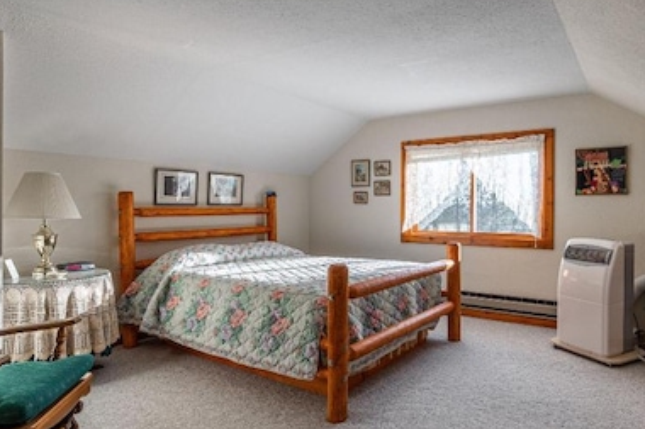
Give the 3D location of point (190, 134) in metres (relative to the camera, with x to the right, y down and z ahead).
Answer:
(-1.14, -0.72, 4.20)

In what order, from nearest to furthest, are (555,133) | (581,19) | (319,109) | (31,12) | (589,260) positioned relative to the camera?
(581,19) < (31,12) < (589,260) < (555,133) < (319,109)

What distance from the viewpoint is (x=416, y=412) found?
2446 millimetres

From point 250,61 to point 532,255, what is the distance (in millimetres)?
3033

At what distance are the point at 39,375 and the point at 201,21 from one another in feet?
6.29

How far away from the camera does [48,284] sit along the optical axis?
3042mm

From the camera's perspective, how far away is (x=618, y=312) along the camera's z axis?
2.99m

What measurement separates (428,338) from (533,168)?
190 centimetres

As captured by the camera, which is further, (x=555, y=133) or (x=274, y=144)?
(x=274, y=144)

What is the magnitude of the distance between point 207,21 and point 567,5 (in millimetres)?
1904

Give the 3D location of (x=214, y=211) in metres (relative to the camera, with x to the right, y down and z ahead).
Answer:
(-1.05, -0.04, 4.70)

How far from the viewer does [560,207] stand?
3908mm

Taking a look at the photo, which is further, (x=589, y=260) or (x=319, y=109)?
(x=319, y=109)

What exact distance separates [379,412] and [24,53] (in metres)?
2.93

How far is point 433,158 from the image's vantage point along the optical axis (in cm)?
471

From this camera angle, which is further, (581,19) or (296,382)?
(296,382)

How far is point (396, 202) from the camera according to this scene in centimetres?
503

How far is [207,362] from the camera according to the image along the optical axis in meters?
3.42

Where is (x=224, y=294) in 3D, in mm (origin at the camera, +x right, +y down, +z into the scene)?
(-633, 539, 3134)

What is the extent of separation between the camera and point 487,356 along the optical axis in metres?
3.25

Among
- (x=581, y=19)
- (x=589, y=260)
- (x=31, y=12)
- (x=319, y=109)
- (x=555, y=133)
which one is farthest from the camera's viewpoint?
(x=319, y=109)

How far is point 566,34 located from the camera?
252cm

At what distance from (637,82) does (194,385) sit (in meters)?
3.39
